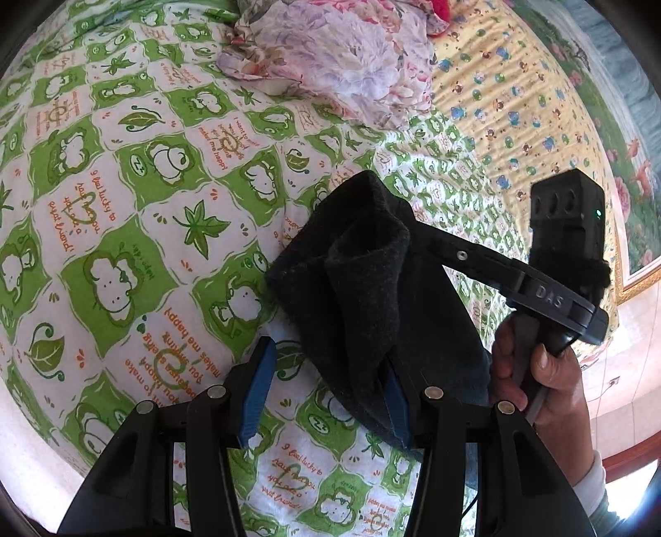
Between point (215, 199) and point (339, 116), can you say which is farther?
point (339, 116)

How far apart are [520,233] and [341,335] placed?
0.668 meters

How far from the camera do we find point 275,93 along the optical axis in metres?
0.176

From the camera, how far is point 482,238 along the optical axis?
41.8 centimetres

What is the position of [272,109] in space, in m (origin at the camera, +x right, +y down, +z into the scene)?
(-0.041, -0.133, 0.167)

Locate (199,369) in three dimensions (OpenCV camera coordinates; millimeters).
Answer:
(-50, 37, 89)

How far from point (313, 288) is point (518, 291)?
0.099 meters

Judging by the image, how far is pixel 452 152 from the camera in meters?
0.446

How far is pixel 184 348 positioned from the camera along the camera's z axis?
8.8cm

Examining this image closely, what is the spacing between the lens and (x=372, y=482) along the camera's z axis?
120 mm

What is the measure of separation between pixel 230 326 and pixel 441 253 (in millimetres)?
116

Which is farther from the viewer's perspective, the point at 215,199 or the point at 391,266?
the point at 215,199

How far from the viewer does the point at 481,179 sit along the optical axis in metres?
0.467

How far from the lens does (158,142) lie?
10.0cm

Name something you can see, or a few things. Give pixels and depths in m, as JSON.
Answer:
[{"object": "green quilt", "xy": [124, 231], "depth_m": 0.082}]

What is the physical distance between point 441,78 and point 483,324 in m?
0.507

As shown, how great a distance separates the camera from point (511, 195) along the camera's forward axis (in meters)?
0.484

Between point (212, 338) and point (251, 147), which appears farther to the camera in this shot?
point (251, 147)
